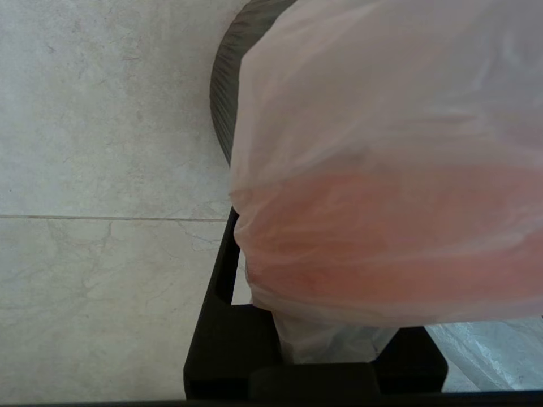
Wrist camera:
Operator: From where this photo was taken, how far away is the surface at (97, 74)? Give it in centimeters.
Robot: 27.3 centimeters
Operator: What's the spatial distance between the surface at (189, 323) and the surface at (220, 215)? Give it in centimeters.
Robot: 14.2 centimeters
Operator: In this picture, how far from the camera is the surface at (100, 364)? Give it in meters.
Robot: 0.394 meters
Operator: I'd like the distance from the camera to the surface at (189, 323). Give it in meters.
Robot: 0.415 meters
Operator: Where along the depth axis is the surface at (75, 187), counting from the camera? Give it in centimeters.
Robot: 30.3 centimeters
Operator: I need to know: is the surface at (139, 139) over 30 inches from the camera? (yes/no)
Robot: no
